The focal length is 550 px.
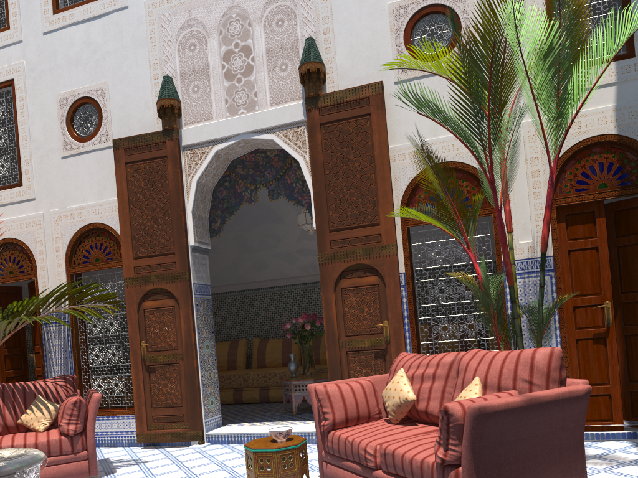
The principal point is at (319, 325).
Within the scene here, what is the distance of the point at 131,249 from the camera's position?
14.5 ft

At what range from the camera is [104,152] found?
4605 millimetres

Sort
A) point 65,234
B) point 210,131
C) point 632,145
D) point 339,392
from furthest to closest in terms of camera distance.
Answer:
1. point 65,234
2. point 210,131
3. point 632,145
4. point 339,392

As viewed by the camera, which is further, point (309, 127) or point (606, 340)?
point (309, 127)

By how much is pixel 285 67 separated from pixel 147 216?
1568mm

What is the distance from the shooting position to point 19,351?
17.2 ft

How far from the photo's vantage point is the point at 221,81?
4.24 metres

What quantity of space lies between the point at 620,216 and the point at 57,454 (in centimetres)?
389

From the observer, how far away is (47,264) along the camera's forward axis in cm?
481

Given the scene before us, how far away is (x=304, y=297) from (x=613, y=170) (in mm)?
3744

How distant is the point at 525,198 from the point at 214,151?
7.67 ft

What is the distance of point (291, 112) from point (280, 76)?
30 centimetres

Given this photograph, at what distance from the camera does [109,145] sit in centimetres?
458

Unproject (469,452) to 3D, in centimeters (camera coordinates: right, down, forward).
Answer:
(52, 44, 190)

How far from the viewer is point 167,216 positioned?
4333 mm

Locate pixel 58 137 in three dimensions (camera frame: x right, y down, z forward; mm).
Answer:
(-2273, -1634, 4757)

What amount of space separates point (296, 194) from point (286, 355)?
94.8 inches

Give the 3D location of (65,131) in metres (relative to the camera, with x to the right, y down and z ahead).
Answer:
(-2.20, -1.68, 4.72)

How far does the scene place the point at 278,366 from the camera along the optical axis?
635cm

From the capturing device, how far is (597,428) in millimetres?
3480

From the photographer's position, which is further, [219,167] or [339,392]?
[219,167]

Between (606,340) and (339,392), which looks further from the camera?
(606,340)

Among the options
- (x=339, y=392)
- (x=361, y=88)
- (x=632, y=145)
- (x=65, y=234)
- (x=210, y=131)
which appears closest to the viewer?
(x=339, y=392)
